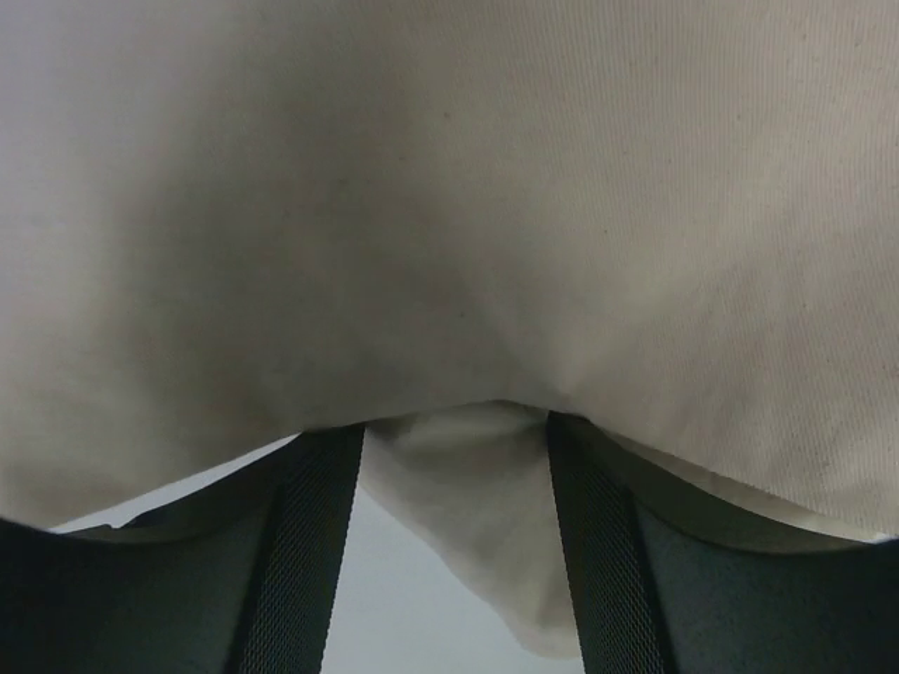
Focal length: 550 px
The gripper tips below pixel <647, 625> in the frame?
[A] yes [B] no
[B] no
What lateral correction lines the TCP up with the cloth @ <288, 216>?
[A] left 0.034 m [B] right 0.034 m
[A] left 0.034 m
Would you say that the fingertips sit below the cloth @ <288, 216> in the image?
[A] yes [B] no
[A] yes
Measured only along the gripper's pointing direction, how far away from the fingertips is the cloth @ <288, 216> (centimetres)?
1.0 cm.
